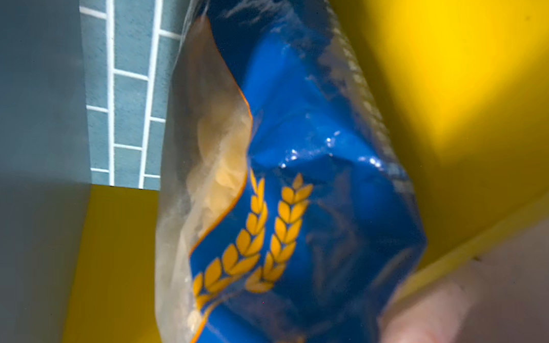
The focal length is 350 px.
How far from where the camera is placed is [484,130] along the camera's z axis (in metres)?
0.08

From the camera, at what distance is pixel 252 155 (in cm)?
10.5

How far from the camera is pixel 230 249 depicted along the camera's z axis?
3.95 inches

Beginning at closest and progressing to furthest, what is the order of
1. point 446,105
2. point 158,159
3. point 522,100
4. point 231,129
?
point 522,100, point 446,105, point 231,129, point 158,159

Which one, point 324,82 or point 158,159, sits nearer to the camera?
point 324,82

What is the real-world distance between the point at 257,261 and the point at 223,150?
37mm

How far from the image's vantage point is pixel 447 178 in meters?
0.09

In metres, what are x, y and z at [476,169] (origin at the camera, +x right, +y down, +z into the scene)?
(0.052, 0.000, 0.083)

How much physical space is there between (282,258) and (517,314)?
6.1 centimetres

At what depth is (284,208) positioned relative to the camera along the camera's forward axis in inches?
3.69

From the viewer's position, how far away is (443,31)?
0.10m

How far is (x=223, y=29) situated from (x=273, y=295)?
0.09m

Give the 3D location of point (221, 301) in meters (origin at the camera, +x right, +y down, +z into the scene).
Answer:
(-0.014, 0.033, 0.095)

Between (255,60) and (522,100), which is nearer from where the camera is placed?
(522,100)

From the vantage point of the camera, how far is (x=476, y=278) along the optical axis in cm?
9.0

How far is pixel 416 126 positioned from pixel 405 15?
0.125ft

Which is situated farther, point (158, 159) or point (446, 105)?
point (158, 159)

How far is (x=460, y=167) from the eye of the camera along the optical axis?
0.288ft

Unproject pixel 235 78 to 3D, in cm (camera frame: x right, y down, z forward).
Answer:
(-1.2, -2.9, 12.2)

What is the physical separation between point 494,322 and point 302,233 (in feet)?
0.18

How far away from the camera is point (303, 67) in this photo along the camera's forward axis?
0.341 ft

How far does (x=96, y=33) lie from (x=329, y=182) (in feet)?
1.23

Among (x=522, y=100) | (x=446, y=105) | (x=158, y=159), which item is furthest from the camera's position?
(x=158, y=159)
